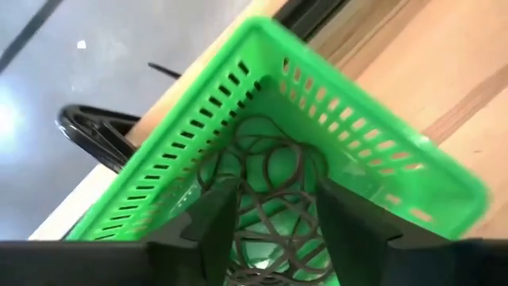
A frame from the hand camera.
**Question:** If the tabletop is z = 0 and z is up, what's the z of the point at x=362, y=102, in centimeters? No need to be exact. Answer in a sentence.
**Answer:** It's 5cm up.

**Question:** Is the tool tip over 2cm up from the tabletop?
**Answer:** Yes.

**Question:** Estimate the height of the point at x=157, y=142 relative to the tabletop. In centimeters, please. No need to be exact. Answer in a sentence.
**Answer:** It's 5cm up.

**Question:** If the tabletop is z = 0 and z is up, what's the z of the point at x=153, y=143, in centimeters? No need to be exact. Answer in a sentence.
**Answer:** It's 5cm up.

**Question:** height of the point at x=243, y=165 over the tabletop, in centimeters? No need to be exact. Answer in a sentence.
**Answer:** Its height is 0cm.

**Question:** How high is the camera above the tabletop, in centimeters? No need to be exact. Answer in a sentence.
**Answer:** It's 15cm up.

